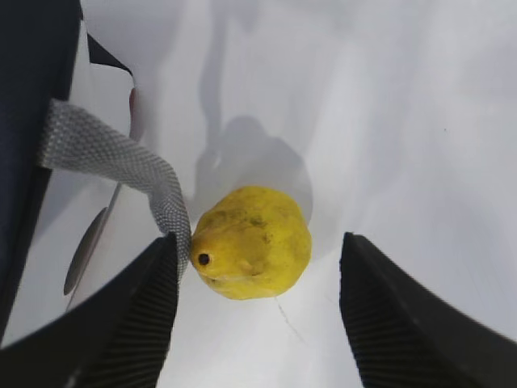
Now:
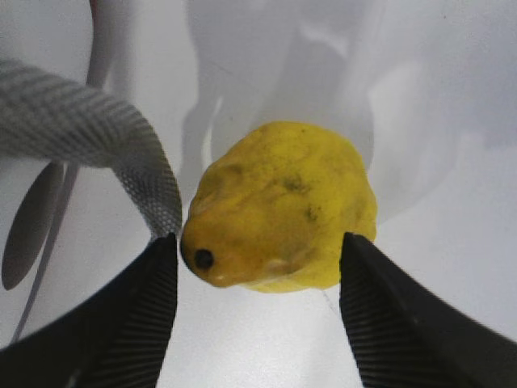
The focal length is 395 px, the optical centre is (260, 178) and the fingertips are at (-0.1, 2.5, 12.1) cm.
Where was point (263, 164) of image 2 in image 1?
[238, 210]
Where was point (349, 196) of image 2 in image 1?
[290, 229]
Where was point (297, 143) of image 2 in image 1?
[259, 199]
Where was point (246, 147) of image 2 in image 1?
[228, 201]
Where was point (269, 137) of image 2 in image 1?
[242, 195]
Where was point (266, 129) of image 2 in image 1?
[241, 191]
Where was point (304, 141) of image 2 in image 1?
[264, 198]
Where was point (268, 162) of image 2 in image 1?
[241, 209]
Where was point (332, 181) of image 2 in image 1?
[280, 220]
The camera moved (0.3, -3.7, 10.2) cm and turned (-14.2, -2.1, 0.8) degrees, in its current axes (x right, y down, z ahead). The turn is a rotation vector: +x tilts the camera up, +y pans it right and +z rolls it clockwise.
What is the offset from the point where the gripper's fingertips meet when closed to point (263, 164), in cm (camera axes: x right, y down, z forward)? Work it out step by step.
Same point in image 1: (238, 210)
Lens distortion: small
Corrected for the turn = (238, 210) rotated by (14.2, 2.1, -0.8) degrees = (252, 112)
Disparity in y = 112 - 164 = -52 px
Pixels from centre = 112 - 178 = -66 px
Depth = (focal length × move down - pixels from centre × move ahead) / disparity = (395 × (-3.7) - (-66) × 10.2) / (-52) = (-1461.5 - (-673.2)) / (-52) = -788.3 / (-52) = 15.2 cm
Right of the camera = (x - centre x) × depth / focal length = (263 - 260) × 15.2 / 395 = 0.1 cm
Down from the camera = (y - centre y) × depth / focal length = (164 - 178) × 15.2 / 395 = -0.5 cm
From the fingertips = (right, down, depth) - fingertips = (0.1, -0.5, 15.2) - (-0.1, 2.5, 12.1) = (0.2, -3.0, 3.1) cm
Between the fingers? no
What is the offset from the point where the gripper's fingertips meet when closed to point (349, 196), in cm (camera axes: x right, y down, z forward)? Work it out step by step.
Same point in image 1: (290, 229)
Lens distortion: small
Corrected for the turn = (290, 229) rotated by (14.2, 2.1, -0.8) degrees = (305, 130)
Disparity in y = 130 - 196 = -66 px
Pixels from centre = 130 - 178 = -48 px
Depth = (focal length × move down - pixels from centre × move ahead) / disparity = (395 × (-3.7) - (-48) × 10.2) / (-66) = (-1461.5 - (-489.6)) / (-66) = -971.9 / (-66) = 14.7 cm
Right of the camera = (x - centre x) × depth / focal length = (349 - 260) × 14.7 / 395 = 3.3 cm
Down from the camera = (y - centre y) × depth / focal length = (196 - 178) × 14.7 / 395 = 0.7 cm
From the fingertips = (right, down, depth) - fingertips = (3.3, 0.7, 14.7) - (-0.1, 2.5, 12.1) = (3.4, -1.8, 2.6) cm
Between the fingers? no
